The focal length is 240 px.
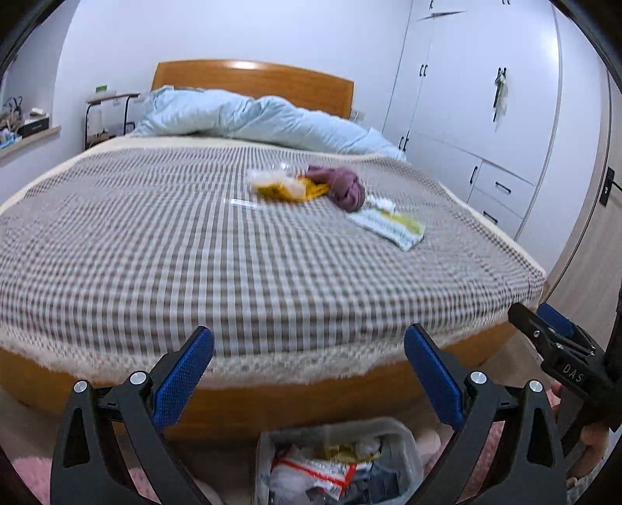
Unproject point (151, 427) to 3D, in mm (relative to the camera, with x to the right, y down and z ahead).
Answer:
(-43, 46, 43)

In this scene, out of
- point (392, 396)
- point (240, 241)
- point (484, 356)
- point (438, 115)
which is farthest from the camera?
point (438, 115)

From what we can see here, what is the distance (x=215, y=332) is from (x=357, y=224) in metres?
0.29

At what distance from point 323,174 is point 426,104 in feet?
5.92

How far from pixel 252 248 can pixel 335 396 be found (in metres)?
0.21

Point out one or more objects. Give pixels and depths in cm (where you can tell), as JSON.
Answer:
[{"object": "clear trash bag", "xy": [338, 462]}, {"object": "green-white packet", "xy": [392, 227], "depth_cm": 39.9}, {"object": "rolled light-blue duvet", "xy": [248, 116], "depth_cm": 93.2}, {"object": "small side table", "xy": [112, 98]}, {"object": "yellow wrapper", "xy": [287, 186], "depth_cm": 37.6}, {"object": "checked bedspread", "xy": [155, 252], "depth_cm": 21.6}]

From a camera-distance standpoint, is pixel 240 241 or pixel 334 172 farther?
pixel 334 172

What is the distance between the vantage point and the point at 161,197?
31.6 centimetres

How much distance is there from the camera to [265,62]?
146.0cm

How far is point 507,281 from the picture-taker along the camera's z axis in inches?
13.85

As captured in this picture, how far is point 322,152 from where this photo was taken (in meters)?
0.98

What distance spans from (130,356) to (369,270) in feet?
0.88

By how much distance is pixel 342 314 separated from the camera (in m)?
0.22

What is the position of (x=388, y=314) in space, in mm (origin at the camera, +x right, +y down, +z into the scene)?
(82, 54, 231)

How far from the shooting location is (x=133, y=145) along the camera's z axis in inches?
29.51

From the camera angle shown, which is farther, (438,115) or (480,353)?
(438,115)

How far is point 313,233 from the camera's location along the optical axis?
1.022 feet

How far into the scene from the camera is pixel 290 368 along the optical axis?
7.84 inches
